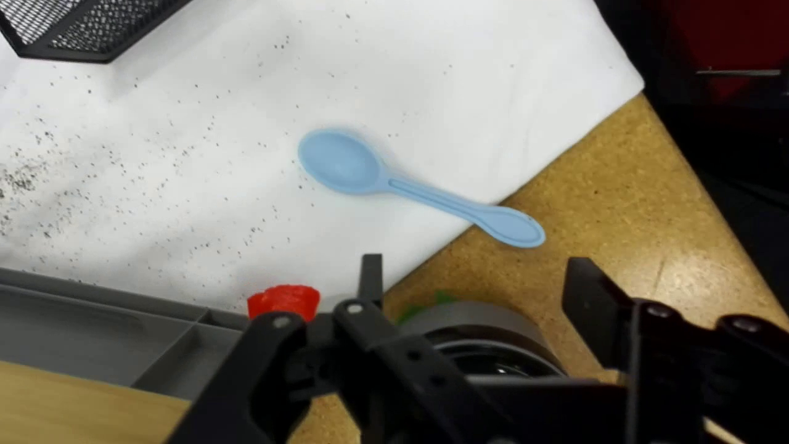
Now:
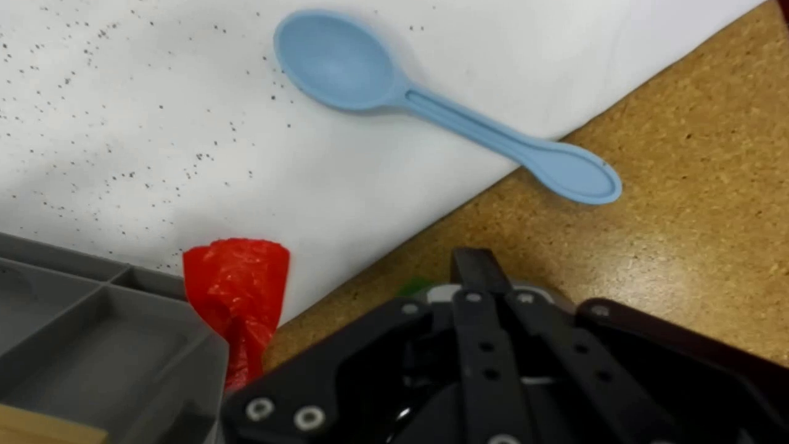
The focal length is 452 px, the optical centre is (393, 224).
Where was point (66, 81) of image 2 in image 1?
[162, 185]
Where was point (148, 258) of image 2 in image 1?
[220, 302]
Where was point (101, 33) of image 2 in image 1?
[184, 152]
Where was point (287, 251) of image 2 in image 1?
[317, 292]
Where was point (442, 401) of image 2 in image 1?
on the gripper
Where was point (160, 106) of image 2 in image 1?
[225, 198]
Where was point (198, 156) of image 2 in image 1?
[252, 230]
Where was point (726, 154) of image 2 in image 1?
[625, 203]
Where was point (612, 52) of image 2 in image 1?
[529, 141]
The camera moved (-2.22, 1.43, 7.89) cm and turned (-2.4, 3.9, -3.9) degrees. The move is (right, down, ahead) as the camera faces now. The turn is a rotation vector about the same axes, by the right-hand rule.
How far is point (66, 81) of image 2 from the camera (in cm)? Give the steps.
Same point in image 1: (162, 185)
Lens distortion: small
With the camera's turn undone = (162, 185) rotated by (2.4, -3.9, 3.9) degrees = (124, 147)
Parallax in y = 147 − 81 = 66 px
Pixels from centre = 147 − 224 = -77 px
Depth = (focal length × move down − pixels from centre × move ahead) ÷ parallax = (452 × 1.43 − (-77) × 7.89) ÷ 66 = (646.36 − (-607.53)) ÷ 66 = 1253.89 ÷ 66 = 19.0 cm
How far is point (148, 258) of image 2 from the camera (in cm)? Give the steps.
Same point in image 1: (220, 302)
Lens distortion: small
With the camera's turn undone = (220, 302) rotated by (2.4, -3.9, 3.9) degrees = (180, 271)
Parallax in x = 180 − 148 = 32 px
Pixels from centre = 180 − 393 = -213 px
Depth = (focal length × move right − pixels from centre × move ahead) ÷ parallax = (452 × (-2.22) − (-213) × 7.89) ÷ 32 = (-1003.44 − (-1680.57)) ÷ 32 = 677.13 ÷ 32 = 21.2 cm
